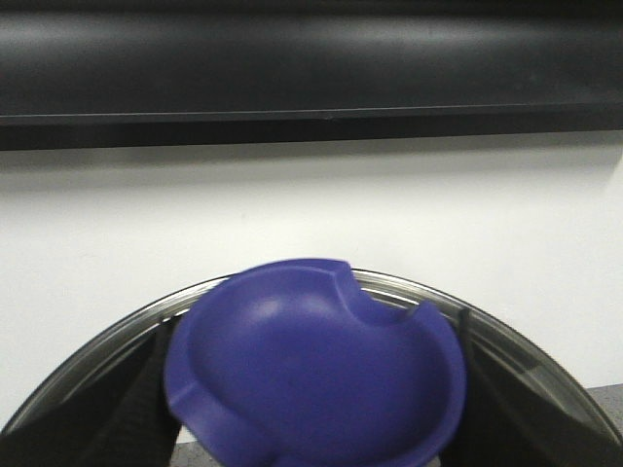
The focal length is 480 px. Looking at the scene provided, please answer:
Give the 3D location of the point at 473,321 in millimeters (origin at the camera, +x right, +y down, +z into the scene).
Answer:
(57, 38, 170)

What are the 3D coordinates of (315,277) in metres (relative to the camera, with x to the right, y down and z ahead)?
(0.001, 0.016, 0.119)

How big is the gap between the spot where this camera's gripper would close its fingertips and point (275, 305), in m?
0.014

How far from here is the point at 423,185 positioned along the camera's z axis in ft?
1.426

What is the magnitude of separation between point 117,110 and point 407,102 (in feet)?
0.649

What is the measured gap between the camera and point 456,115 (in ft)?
1.137

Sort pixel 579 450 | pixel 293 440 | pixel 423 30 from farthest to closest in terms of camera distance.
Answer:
pixel 423 30
pixel 293 440
pixel 579 450

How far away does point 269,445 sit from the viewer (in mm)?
89

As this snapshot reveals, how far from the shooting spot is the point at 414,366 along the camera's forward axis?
0.335 feet

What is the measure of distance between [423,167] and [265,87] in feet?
0.561

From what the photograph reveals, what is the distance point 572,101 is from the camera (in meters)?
0.370

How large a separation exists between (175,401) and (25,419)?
0.080m

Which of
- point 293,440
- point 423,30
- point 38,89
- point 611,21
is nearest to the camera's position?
point 293,440

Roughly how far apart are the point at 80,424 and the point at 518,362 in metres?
0.136

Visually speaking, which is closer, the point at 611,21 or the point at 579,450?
the point at 579,450

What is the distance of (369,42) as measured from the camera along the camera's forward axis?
1.155 ft

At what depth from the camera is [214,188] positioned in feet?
1.318

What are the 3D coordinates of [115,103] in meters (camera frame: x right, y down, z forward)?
(-0.126, -0.071, 0.311)

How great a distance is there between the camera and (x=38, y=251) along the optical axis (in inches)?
15.49

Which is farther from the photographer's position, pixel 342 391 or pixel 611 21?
pixel 611 21

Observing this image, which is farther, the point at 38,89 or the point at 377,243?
the point at 377,243

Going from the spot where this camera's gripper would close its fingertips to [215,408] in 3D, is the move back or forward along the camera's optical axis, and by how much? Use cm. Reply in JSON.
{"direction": "back", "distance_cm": 2.8}

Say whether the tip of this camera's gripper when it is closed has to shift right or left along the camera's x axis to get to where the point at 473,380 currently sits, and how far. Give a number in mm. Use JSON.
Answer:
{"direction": "right", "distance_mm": 29}

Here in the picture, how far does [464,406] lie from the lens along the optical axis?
0.296 ft

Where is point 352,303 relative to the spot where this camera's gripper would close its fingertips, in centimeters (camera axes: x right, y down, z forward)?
(1.0, -1.1, 0.1)

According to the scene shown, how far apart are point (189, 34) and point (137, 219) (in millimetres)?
157

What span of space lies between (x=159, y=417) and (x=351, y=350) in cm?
4.3
